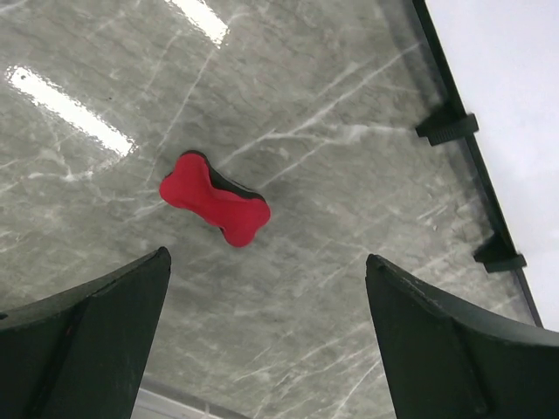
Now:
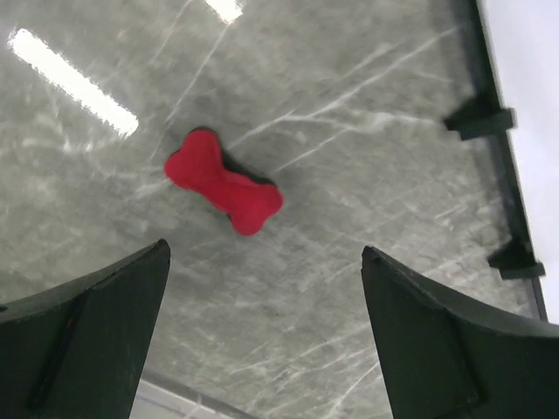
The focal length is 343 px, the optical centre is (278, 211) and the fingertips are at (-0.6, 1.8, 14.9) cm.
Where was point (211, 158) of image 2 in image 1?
[202, 177]
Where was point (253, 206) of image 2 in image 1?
[244, 219]
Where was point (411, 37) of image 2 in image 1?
[377, 55]
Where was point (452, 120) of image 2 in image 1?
[423, 128]
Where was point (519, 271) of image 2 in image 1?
[503, 263]
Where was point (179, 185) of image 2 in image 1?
[174, 205]
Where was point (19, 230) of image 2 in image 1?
[29, 256]
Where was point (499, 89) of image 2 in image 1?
[459, 97]
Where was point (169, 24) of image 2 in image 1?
[156, 62]
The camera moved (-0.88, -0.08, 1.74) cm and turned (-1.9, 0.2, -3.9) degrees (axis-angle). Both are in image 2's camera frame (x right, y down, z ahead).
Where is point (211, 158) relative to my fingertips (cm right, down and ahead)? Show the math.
Match in image 1: (202, 177)
Lens distortion: small
With the camera's turn undone = (202, 177) rotated by (1.9, -0.2, 3.9) degrees = (203, 160)
Disparity in x = 203 - 211 = -8 px, too small to triangulate
Estimated depth: about 19.4 cm
Right of the camera = (x - centre x) * depth / focal length = (211 - 278) * 19.4 / 343 = -3.8 cm
Down from the camera = (y - centre y) * depth / focal length = (158 - 211) * 19.4 / 343 = -3.0 cm
From the fingertips = (right, down, depth) - fingertips = (-3.8, -3.0, 19.4) - (-0.6, 1.8, 14.9) = (-3.2, -4.8, 4.5) cm
Between the fingers? no
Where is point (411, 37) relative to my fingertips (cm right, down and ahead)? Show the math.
Match in image 1: (377, 55)
Lens distortion: small
With the camera's turn undone = (377, 55) rotated by (1.9, -0.2, 3.9) degrees = (388, 48)
Disparity in x = 388 - 411 = -23 px
Pixels from centre = 388 - 278 = 110 px
Depth = (focal length * move right - pixels from centre * move ahead) / disparity = (343 * (-0.88) - 110 * 1.74) / (-23) = (-301.84 - 191.4) / (-23) = -493.24 / (-23) = 21.4 cm
Right of the camera: about 8.4 cm
Down from the camera: about -11.0 cm
From the fingertips = (right, down, depth) - fingertips = (8.4, -11.0, 21.4) - (-0.6, 1.8, 14.9) = (9.0, -12.8, 6.5) cm
Between the fingers? no
